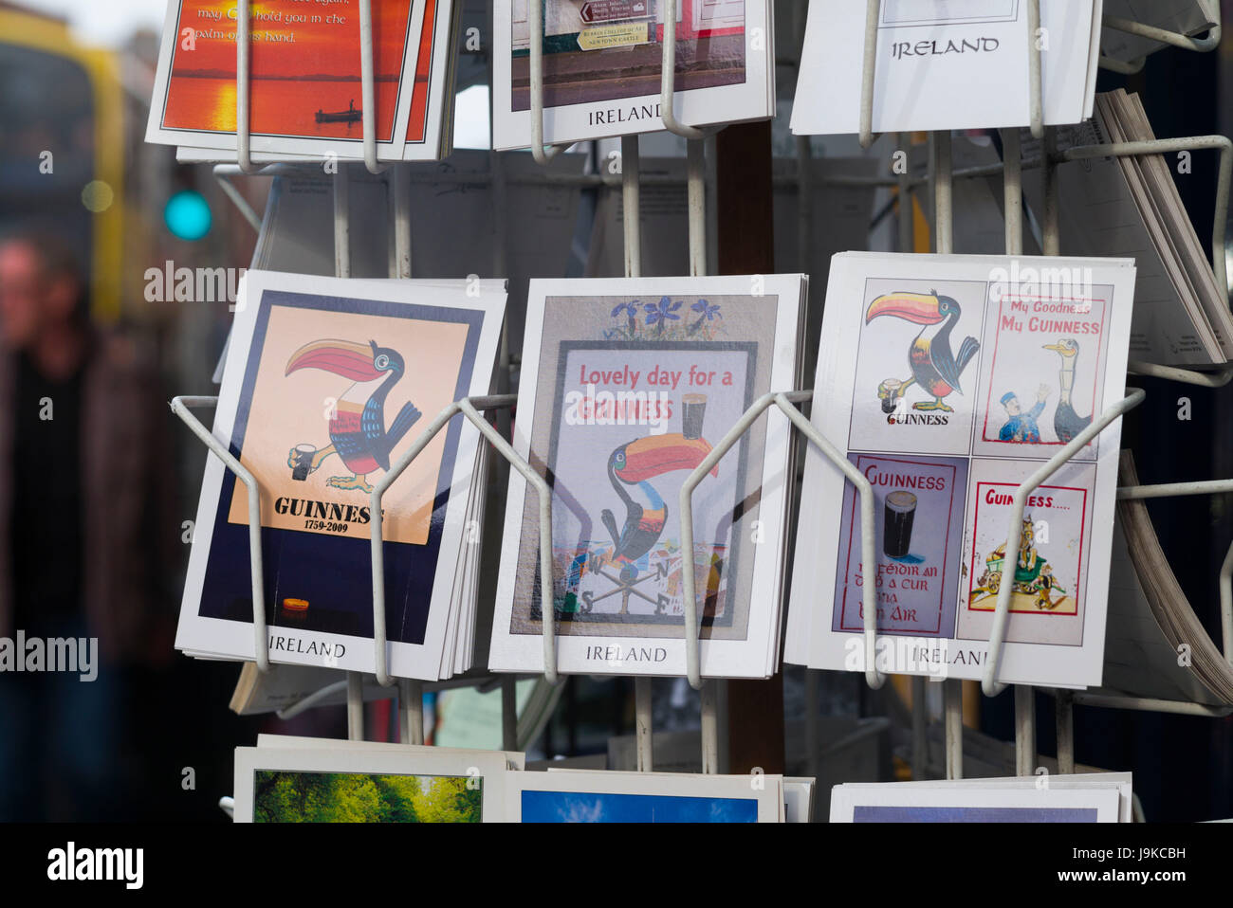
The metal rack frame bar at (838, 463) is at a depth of 58.4 centimeters.
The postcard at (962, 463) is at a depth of 59.1 centimeters.
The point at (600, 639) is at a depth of 60.3 centimeters.
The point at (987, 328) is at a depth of 59.5 centimeters.
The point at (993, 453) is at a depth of 58.9 centimeters.
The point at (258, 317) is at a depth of 64.9 centimeters.
